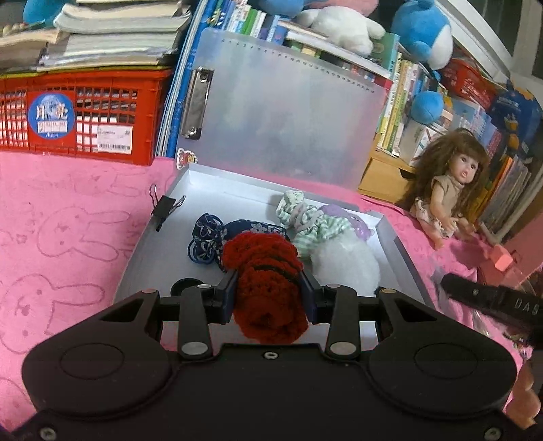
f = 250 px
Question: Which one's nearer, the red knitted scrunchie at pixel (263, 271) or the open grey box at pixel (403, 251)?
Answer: Looks like the red knitted scrunchie.

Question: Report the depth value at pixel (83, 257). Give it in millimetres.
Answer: I'd estimate 189 mm.

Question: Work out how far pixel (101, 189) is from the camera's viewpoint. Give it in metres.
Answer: 0.273 m, roughly.

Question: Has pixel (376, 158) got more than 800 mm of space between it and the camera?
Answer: no

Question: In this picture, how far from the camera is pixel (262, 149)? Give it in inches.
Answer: Roughly 15.5 in.

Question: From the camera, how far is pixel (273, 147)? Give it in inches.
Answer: 15.6 in from the camera.

